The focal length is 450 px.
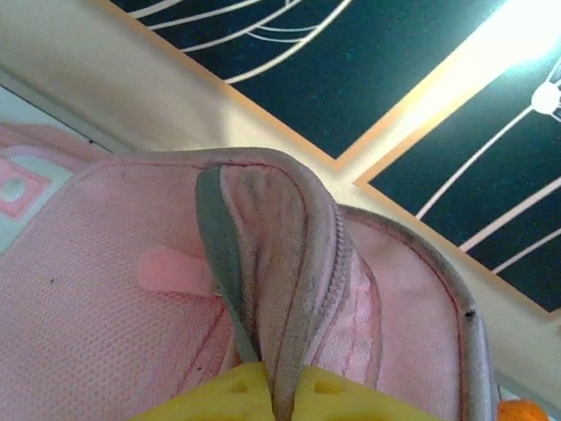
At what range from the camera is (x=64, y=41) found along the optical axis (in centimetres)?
40.5

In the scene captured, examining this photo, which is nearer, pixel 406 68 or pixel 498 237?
pixel 406 68

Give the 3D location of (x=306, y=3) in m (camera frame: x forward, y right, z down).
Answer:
(0.361, 0.021, -0.163)

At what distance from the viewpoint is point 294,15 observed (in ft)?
1.206

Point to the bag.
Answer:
[63,313]

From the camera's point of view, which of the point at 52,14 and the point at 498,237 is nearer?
the point at 52,14

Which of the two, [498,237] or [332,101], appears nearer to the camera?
[332,101]

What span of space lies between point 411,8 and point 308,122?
0.129 meters

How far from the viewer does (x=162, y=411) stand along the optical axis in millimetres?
70

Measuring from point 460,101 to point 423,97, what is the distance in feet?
0.103

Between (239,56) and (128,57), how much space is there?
10.4 centimetres

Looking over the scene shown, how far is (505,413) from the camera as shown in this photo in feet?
1.735

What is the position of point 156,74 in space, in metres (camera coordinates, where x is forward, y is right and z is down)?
(0.417, -0.115, -0.126)

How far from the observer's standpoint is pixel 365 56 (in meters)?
0.383

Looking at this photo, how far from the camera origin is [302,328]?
0.086 m

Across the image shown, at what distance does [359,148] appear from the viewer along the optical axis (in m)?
0.444

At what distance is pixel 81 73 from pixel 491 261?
47.9 cm

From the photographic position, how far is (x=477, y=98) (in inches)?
15.50
